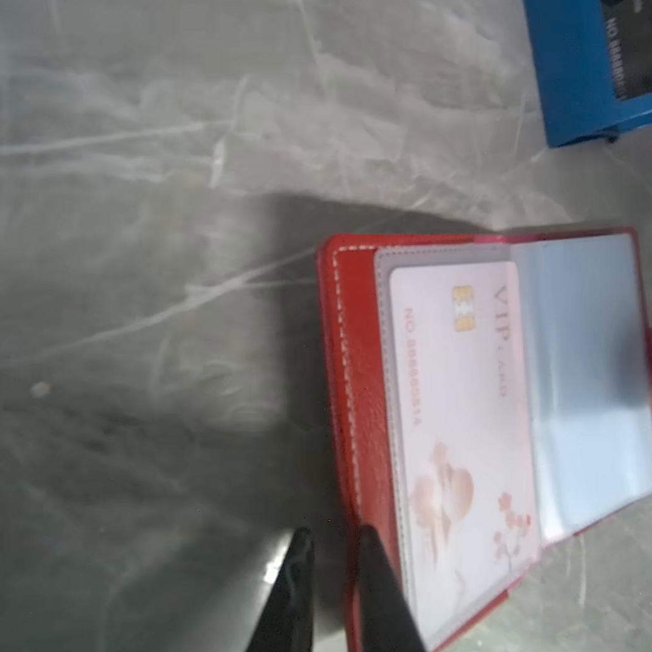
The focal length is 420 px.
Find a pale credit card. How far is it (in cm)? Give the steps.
Location: (460, 441)
Opposite edges: (451, 265), (474, 612)
Size in pixels = √((474 − 451)² + (612 − 265)²) = 348 px
True size ≈ 9.3 cm
Distance = focal length × true size / size in pixels = 420 × 9.3 / 348 = 11.2 cm
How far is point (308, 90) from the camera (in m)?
0.113
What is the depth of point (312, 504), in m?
0.110
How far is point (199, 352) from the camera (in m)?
0.098
